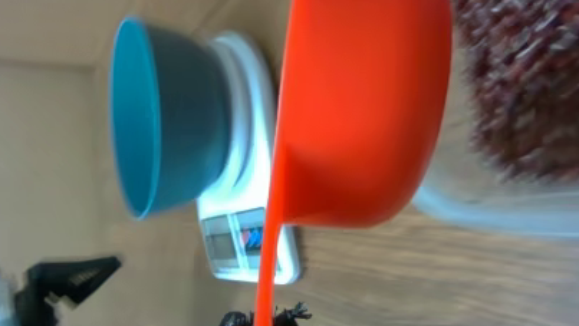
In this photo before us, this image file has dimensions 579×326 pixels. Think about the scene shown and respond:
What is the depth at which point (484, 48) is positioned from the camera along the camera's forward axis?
17.5cm

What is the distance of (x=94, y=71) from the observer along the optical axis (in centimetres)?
103.0

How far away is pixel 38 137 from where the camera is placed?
999 millimetres

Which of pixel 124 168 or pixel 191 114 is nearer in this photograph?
pixel 191 114

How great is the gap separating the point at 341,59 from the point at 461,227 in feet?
0.566

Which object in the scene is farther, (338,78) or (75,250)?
(75,250)

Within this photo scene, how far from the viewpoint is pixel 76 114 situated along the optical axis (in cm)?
104.7

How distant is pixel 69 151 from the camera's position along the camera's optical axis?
1.038 m

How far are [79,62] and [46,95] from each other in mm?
105

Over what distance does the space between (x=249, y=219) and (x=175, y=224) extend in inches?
10.31

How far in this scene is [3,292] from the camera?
0.358m

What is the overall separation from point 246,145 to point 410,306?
172 mm

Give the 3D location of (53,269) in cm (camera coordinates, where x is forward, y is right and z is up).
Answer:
(44.0, -22.8, -10.3)

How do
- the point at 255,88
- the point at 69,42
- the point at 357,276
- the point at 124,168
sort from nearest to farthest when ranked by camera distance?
the point at 357,276, the point at 255,88, the point at 124,168, the point at 69,42

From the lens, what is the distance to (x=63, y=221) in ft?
3.363

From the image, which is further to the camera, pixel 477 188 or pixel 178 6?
pixel 178 6

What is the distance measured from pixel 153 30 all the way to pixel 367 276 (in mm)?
228

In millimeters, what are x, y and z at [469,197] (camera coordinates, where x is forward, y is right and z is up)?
(233, 88, -17)

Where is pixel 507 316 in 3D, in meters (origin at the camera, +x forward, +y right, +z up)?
(0.218, 0.101, -0.071)

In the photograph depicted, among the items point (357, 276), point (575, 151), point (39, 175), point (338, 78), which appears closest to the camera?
point (338, 78)

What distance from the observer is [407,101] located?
9.6cm

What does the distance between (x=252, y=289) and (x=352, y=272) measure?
15.2 centimetres

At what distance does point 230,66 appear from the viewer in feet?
1.204
